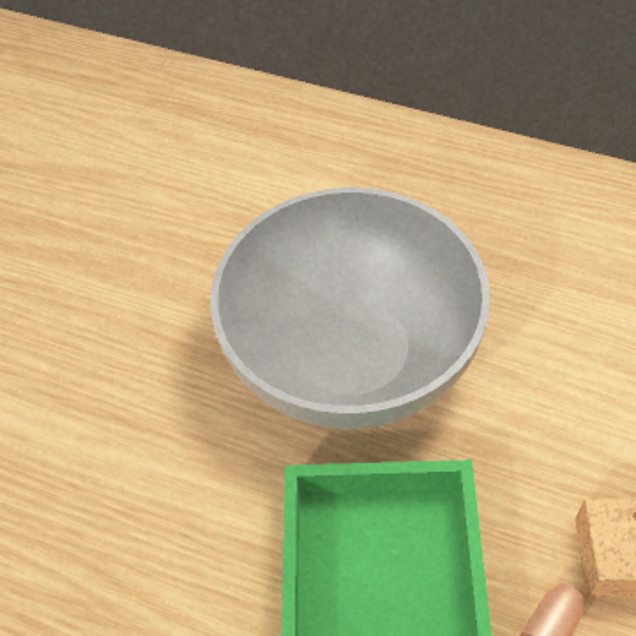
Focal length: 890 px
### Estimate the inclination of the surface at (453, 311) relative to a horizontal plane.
About 50°

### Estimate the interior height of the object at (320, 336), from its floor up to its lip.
About 5.2 centimetres

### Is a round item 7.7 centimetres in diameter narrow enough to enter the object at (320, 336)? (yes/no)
Yes

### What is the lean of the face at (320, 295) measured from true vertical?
About 60°

